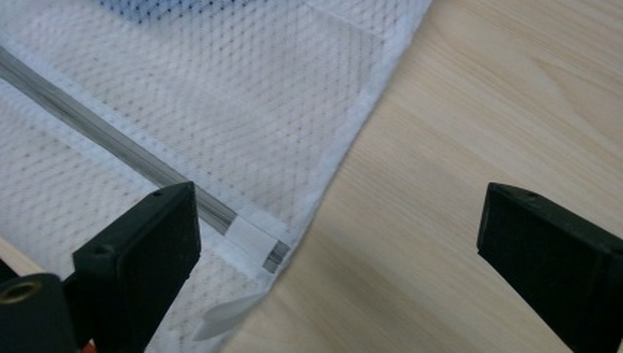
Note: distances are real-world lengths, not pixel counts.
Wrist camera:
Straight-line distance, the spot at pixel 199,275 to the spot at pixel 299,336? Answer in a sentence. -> Measured point to point, the spot at pixel 199,275 and the spot at pixel 299,336 are 2.3 in apart.
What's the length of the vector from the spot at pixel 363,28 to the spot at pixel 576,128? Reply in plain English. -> Straight-line distance, the spot at pixel 363,28 to the spot at pixel 576,128: 5.2 in.
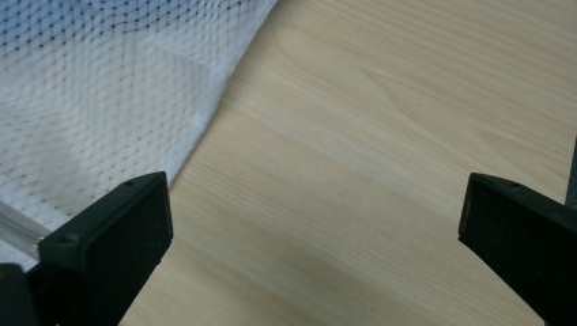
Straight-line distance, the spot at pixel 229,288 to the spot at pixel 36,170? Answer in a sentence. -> Measured point to point, the spot at pixel 229,288 and the spot at pixel 36,170 are 5.0 in apart.
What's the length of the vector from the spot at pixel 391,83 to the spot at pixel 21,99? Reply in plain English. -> Straight-line distance, the spot at pixel 391,83 to the spot at pixel 21,99: 9.3 in.
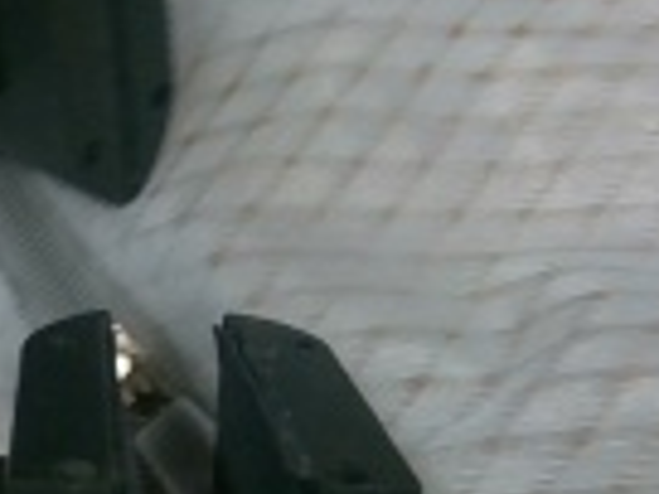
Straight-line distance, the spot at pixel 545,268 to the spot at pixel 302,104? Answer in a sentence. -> Measured point to point, the spot at pixel 545,268 and the spot at pixel 302,104 are 1.3 in apart.
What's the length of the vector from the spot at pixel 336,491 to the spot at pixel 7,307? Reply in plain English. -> Straight-line distance, the spot at pixel 336,491 to the spot at pixel 7,307: 2.0 in.
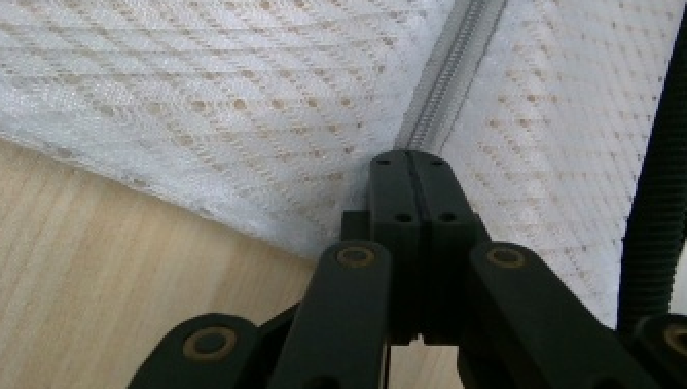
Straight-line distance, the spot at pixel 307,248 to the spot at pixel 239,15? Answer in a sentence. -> Measured point to point, the spot at pixel 307,248 and the spot at pixel 239,15 are 2.1 in apart.
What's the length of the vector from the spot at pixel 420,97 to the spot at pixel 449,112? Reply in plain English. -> Straight-line distance, the spot at pixel 420,97 to the spot at pixel 449,112: 0.3 in.
